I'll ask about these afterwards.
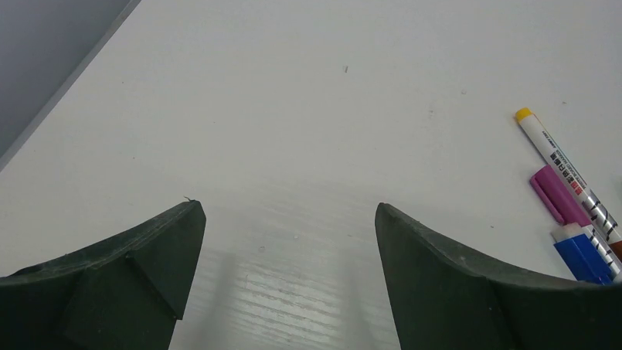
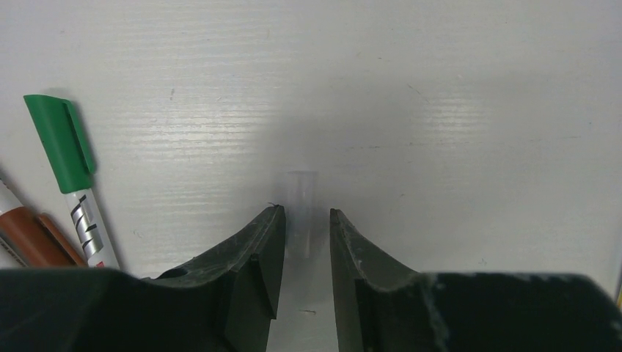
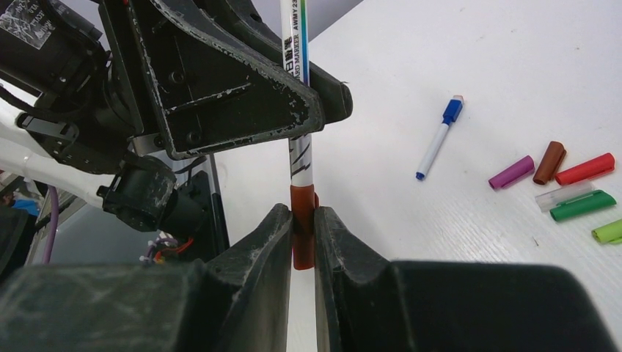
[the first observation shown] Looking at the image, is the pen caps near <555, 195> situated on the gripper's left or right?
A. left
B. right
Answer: B
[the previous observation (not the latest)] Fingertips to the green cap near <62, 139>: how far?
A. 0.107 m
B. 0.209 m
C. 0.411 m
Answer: A
